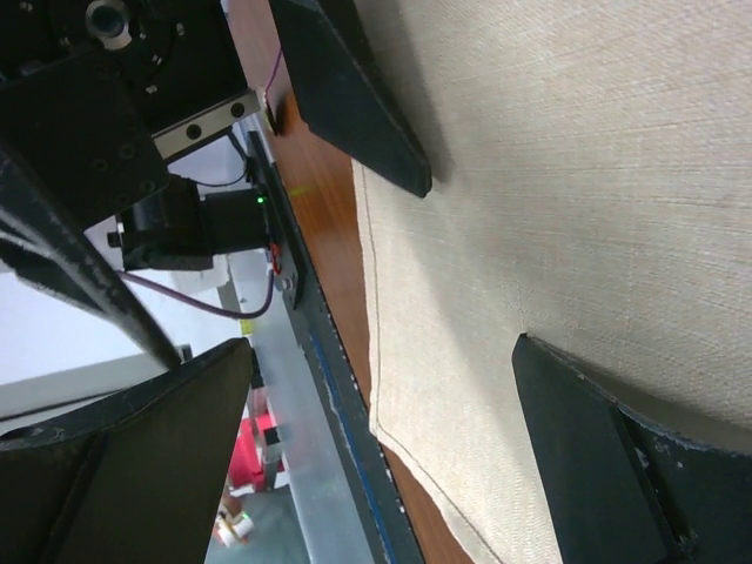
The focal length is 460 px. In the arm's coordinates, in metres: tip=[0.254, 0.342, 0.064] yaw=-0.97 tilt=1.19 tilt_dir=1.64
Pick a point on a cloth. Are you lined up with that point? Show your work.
Cloth: at (583, 126)
Going straight down, the gripper lands at: (496, 318)
Offset right in the picture ≈ 0.028 m
Offset up in the picture ≈ 0.068 m
Picture right, in the arm's axes = (cos(yaw), sin(yaw)) = (cos(-0.97), sin(-0.97)) = (0.565, -0.825)
Picture up, in the arm's axes = (-sin(yaw), cos(yaw)) = (0.825, 0.565)
Move = offset right × picture right + offset up × picture up = 0.028 × (0.565, -0.825) + 0.068 × (0.825, 0.565) = (0.072, 0.015) m
Target = tip + move = (0.254, 0.342) + (0.072, 0.015) = (0.326, 0.357) m
Length of the move = √(0.072² + 0.015²) = 0.074 m
Lined up (within 0.02 m)? 0.074 ≥ 0.02, so no
